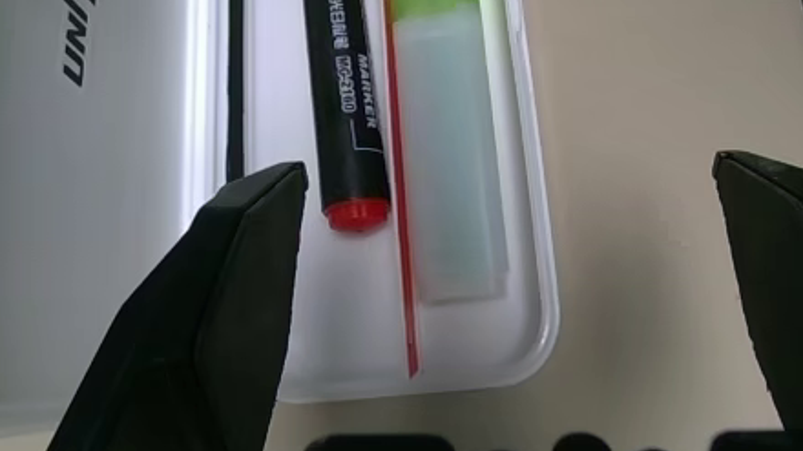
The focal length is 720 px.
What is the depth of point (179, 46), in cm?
19.9
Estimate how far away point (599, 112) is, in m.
0.200
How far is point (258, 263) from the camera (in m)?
0.099
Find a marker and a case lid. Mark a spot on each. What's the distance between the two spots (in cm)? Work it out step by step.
Marker: pixel (353, 170), depth ≈ 19.0 cm
Case lid: pixel (57, 148), depth ≈ 14.8 cm
Difference across the image ≈ 5.6 cm
Depth difference = 19.0 - 14.8 = 4.2 cm
Straight-line distance = sqrt(difference across the image^2 + depth difference^2) = sqrt(5.6^2 + 4.2^2) = 7.0 cm
